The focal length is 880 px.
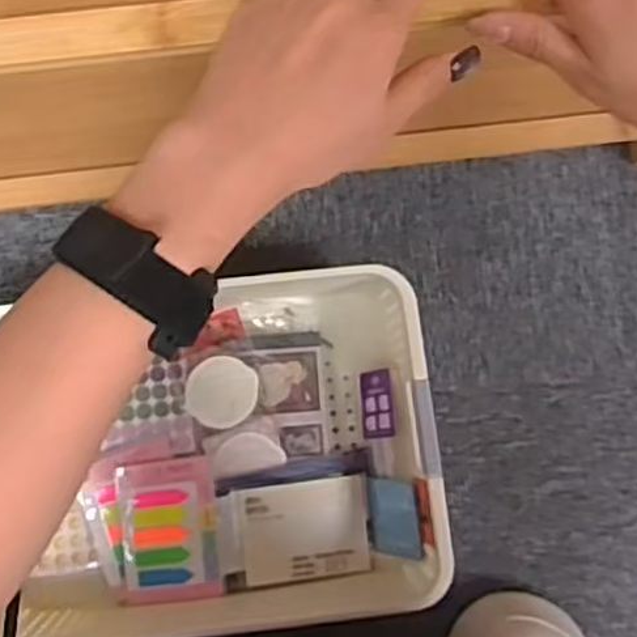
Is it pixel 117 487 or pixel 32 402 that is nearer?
pixel 32 402

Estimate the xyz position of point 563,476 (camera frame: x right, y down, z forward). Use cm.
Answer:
(20.3, 13.0, 76.2)

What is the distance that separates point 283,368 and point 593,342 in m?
0.267

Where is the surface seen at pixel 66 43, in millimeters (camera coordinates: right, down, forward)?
(-114, -124, 378)

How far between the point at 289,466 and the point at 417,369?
14.5 cm

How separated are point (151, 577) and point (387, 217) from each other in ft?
1.165

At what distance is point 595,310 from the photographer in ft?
2.531

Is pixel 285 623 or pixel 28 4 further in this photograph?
pixel 285 623

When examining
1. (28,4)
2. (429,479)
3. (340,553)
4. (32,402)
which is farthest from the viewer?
(340,553)

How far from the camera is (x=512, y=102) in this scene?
2.069ft

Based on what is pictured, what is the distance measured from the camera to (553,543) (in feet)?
2.483

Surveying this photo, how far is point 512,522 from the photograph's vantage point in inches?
29.83

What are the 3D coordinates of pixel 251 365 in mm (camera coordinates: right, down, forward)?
(-57, 38, 736)

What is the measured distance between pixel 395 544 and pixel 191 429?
188 mm

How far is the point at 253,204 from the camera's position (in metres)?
0.329

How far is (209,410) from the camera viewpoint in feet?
2.383

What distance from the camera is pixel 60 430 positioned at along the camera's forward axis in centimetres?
30.0

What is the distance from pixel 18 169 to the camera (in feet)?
2.162

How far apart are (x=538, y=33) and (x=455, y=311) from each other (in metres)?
0.415

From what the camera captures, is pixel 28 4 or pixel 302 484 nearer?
pixel 28 4

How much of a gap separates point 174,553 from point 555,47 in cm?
50.1

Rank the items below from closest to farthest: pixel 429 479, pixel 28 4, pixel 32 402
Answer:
pixel 32 402 < pixel 28 4 < pixel 429 479

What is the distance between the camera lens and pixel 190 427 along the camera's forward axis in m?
0.738
